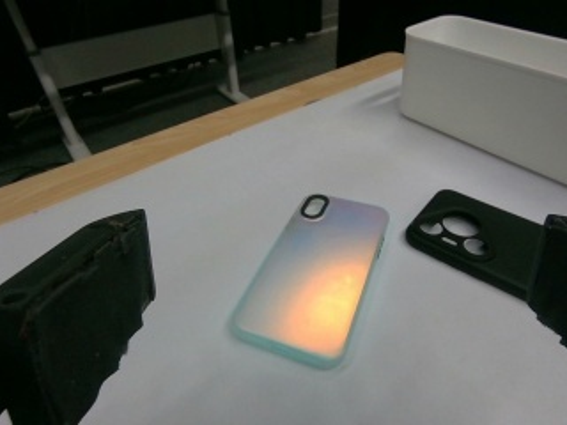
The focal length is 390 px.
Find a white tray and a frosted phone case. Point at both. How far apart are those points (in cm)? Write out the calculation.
White tray: at (564, 105), depth ~ 31.3 cm
Frosted phone case: at (295, 314), depth ~ 24.2 cm
Gap in the image plane ~ 26.8 cm
Depth gap = 31.3 - 24.2 = 7.1 cm
Total distance = sqrt(gap in the image plane**2 + depth gap**2) = sqrt(26.8**2 + 7.1**2) = 27.7 cm
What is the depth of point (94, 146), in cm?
160.5
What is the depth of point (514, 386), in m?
0.213
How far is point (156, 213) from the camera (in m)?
0.327
